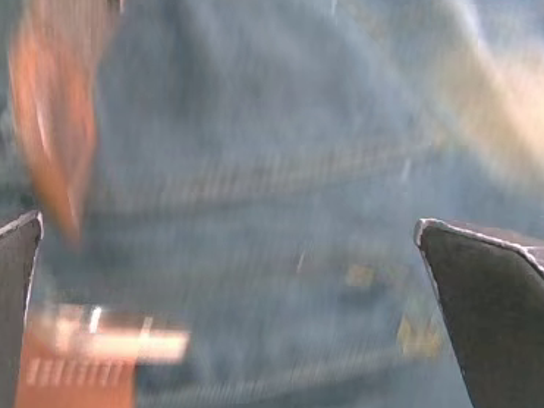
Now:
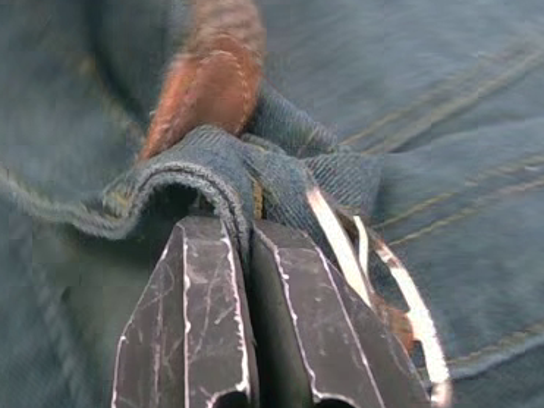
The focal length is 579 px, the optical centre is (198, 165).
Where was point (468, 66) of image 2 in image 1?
[290, 162]
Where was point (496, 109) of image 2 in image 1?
[296, 201]
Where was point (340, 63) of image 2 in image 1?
[197, 127]
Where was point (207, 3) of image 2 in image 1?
moved
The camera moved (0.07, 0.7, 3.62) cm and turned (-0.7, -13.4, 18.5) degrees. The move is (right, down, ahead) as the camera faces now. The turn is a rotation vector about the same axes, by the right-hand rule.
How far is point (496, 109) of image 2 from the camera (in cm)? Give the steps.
Match in image 1: (296, 201)
Lens distortion: small
With the camera's turn undone = (296, 201) rotated by (0.7, 13.4, -18.5) degrees = (447, 138)
Disparity in x = 447 − 496 = -49 px
Pixels from centre = 447 − 198 = 249 px
Depth = (focal length × move right − pixels from centre × move ahead) / disparity = (579 × 0.07 − 249 × 3.62) / (-49) = (40.53 − 901.38) / (-49) = -860.85 / (-49) = 17.6 cm
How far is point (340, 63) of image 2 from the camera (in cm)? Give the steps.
Match in image 1: (197, 127)
Lens distortion: small
With the camera's turn undone = (197, 127) rotated by (0.7, 13.4, -18.5) degrees = (319, 99)
Disparity in y = 99 − 63 = 36 px
Pixels from centre = 99 − 165 = -66 px
Depth = (focal length × move down − pixels from centre × move ahead) / disparity = (579 × 0.7 − (-66) × 3.62) / 36 = (405.3 − (-238.92)) / 36 = 644.22 / 36 = 17.9 cm
